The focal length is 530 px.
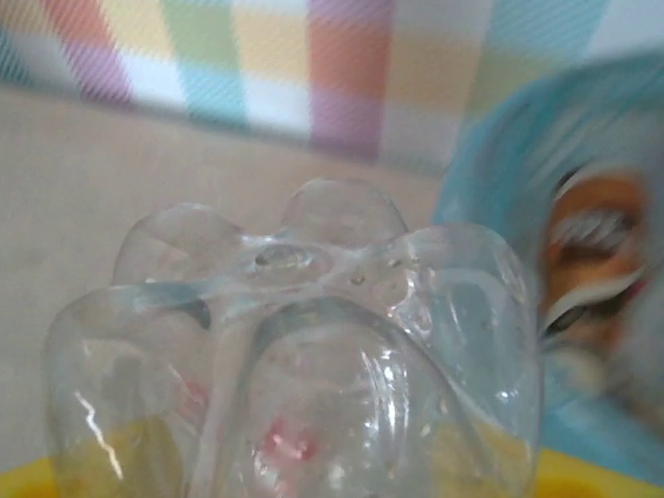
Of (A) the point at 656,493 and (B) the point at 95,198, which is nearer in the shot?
(A) the point at 656,493

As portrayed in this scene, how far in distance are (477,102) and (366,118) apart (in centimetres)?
12.8

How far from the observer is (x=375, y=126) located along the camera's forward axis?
0.63m

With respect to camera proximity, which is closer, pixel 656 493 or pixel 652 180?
pixel 656 493

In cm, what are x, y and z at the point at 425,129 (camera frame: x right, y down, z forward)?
(10.5, -13.7, 61.2)

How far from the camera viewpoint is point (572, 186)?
352 mm

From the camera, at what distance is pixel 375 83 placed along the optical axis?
1.904 feet

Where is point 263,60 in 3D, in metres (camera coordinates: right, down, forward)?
(-0.079, -0.215, 0.599)

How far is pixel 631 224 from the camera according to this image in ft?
1.06

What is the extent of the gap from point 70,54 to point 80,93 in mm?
69

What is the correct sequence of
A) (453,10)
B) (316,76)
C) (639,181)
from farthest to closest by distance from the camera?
1. (316,76)
2. (453,10)
3. (639,181)

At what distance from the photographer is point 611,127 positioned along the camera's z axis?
340mm

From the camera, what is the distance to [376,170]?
64.7cm

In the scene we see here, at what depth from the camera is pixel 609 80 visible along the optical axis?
1.033ft

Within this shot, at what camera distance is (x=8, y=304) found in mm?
539

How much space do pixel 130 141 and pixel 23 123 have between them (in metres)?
0.16

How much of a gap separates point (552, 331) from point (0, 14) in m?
0.75
